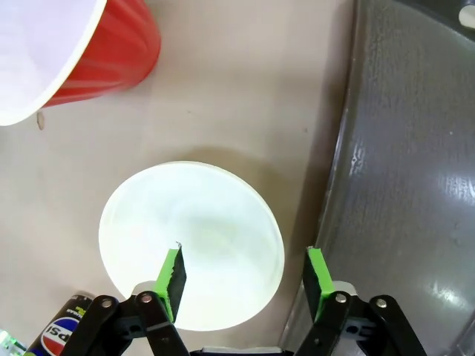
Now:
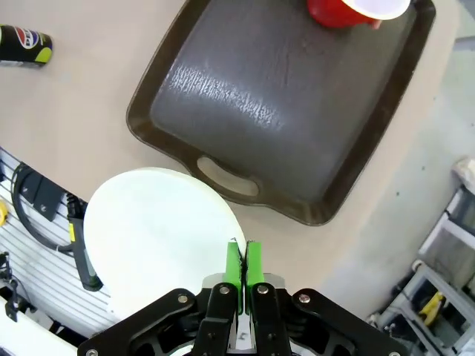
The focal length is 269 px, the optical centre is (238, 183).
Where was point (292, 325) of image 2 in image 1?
on the gripper
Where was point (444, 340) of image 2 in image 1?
out of view
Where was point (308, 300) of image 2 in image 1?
on the gripper
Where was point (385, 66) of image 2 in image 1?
out of view
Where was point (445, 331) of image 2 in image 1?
out of view
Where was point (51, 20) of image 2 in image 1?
[79, 274]
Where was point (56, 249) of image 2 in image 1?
out of view
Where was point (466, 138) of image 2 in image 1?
out of view
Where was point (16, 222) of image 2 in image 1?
out of view
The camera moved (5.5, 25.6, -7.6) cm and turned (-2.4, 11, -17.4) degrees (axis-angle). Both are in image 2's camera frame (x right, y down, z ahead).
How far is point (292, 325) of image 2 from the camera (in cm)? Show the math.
In image 1: it moves with the camera, so can't triangulate
Estimated depth ≈ 10.2 cm
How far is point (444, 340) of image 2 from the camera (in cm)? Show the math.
In image 1: out of view, so can't triangulate
Estimated depth ≈ 123.8 cm
